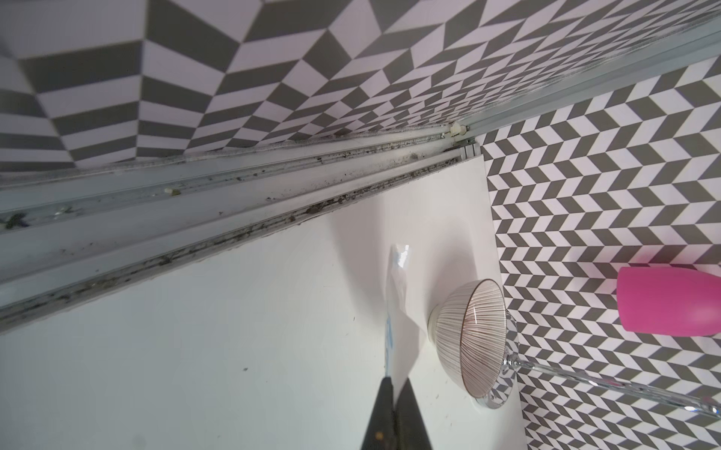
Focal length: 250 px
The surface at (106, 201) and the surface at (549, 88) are 45 centimeters apart.
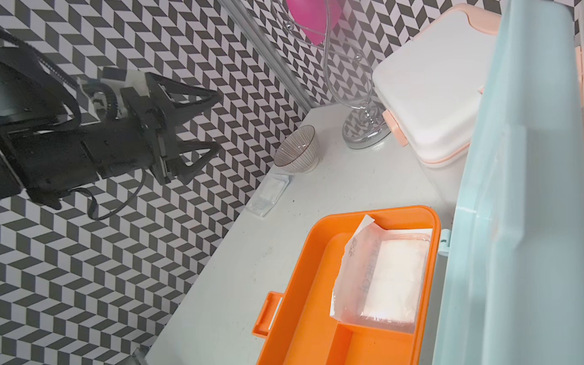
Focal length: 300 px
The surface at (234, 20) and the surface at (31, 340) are 74 centimeters apart.
